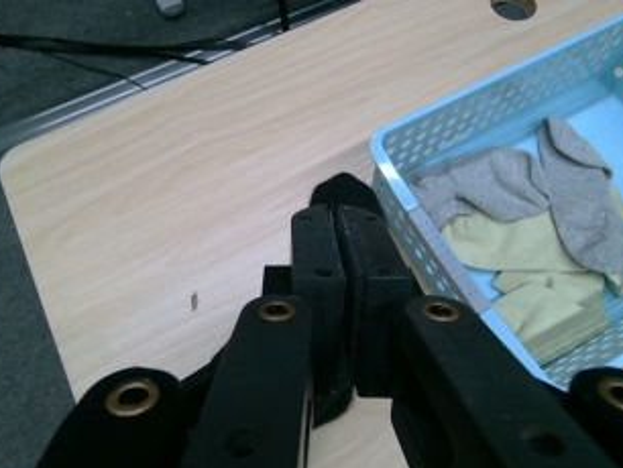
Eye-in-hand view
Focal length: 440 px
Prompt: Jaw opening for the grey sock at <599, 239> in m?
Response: 0.048m.

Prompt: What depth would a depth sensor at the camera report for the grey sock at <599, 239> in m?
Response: 0.353m.

